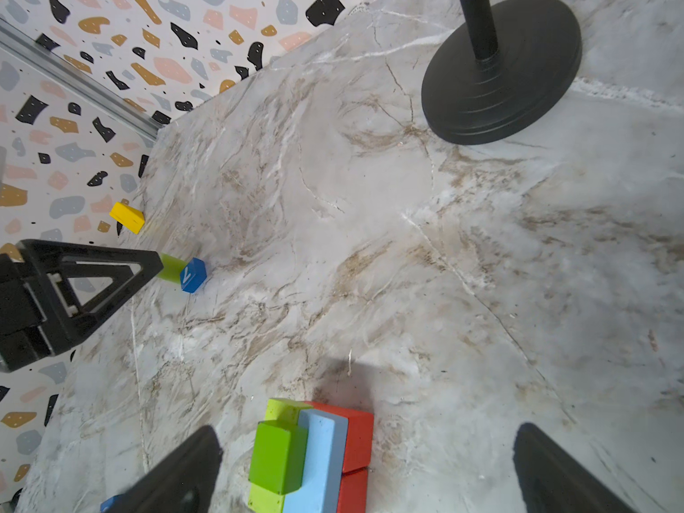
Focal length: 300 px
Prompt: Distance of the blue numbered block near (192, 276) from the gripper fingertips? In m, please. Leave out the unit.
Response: 0.355

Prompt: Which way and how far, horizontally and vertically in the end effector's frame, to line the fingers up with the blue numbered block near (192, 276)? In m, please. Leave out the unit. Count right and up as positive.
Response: [-0.212, -0.090]

